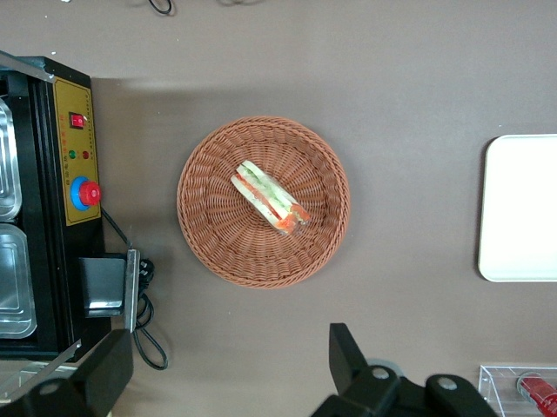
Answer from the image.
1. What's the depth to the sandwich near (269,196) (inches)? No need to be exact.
20
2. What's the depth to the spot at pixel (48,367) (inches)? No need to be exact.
20
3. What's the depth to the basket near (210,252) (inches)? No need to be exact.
24
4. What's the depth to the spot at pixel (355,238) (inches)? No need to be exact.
25
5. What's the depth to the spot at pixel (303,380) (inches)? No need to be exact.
27
